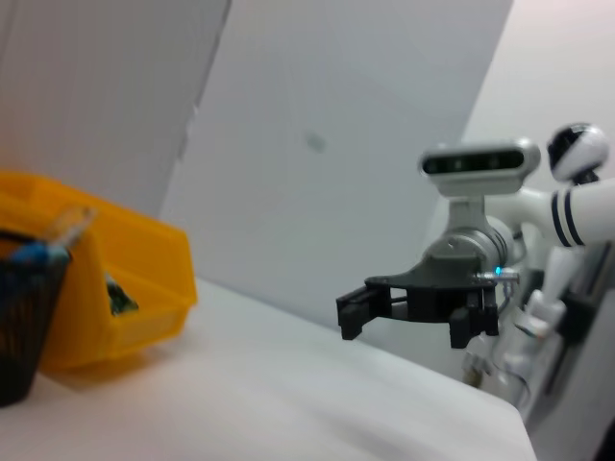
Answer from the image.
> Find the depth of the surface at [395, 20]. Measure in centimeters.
Around 86.4 cm.
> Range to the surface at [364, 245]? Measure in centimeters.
89.0 cm or so.
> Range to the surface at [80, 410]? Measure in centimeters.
It's about 42.7 cm away.
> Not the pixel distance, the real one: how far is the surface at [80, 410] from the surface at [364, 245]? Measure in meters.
It's about 0.541 m.
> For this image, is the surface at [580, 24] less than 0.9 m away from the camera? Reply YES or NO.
NO
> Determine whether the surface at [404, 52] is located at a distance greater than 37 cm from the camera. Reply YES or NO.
YES
